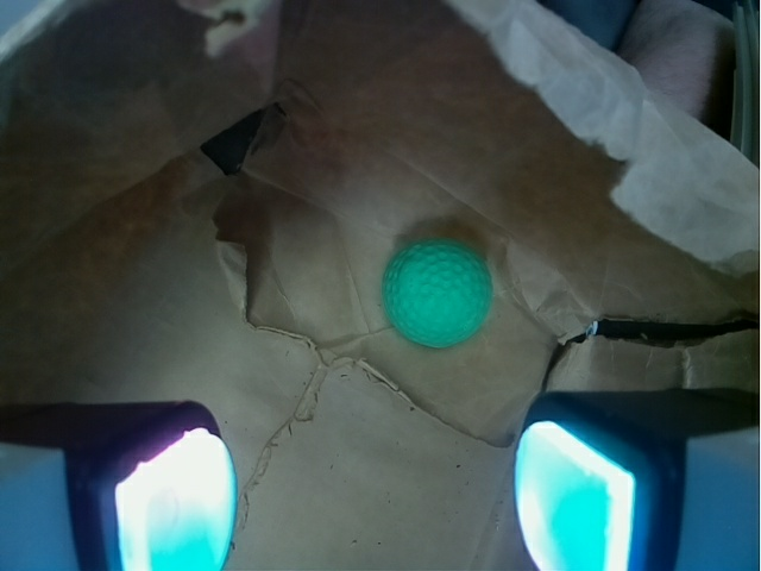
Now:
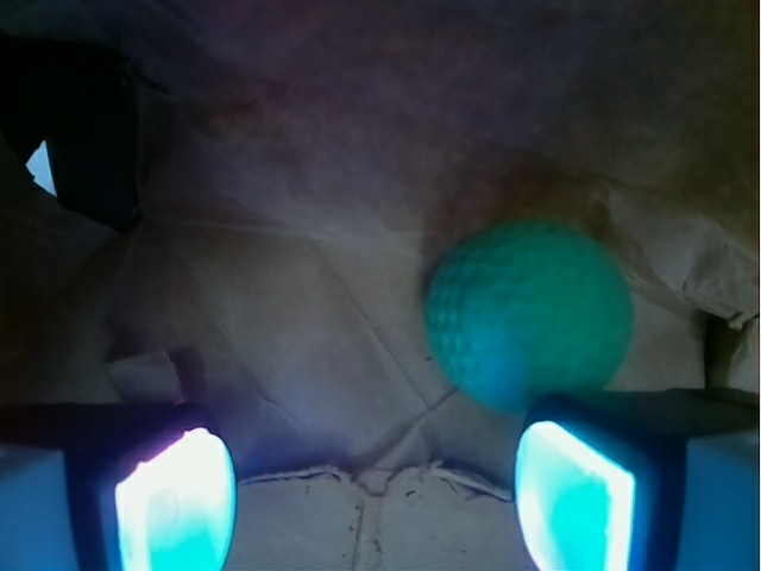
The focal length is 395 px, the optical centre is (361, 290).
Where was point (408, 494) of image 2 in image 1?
[342, 375]
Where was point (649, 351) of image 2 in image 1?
[511, 344]
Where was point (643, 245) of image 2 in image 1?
[521, 278]
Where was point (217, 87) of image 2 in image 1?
[312, 118]
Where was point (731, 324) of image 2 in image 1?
[559, 340]
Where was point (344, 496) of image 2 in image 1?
[306, 363]
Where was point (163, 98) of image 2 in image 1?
[281, 113]
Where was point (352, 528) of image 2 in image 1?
[305, 382]
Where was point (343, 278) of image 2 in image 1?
[345, 243]
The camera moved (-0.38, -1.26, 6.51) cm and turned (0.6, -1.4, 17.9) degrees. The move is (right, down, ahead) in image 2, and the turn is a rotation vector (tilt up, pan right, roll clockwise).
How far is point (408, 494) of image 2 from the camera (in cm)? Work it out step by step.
Same point in image 1: (342, 375)
Lens distortion: small
Corrected for the turn = (342, 375) rotated by (-0.6, 1.4, -17.9) degrees = (379, 380)
Shift in y = 380 - 494 = -114 px
Pixels from centre = 380 - 290 = 90 px
Depth = (focal length * move down - pixels from centre * move ahead) / shift = (395 * (-1.26) - 90 * 6.51) / (-114) = (-497.7 - 585.9) / (-114) = -1083.6 / (-114) = 9.5 cm
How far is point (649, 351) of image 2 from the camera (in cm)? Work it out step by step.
Same point in image 1: (511, 344)
Lens distortion: too large to triangulate
Depth ~ 9.8 cm
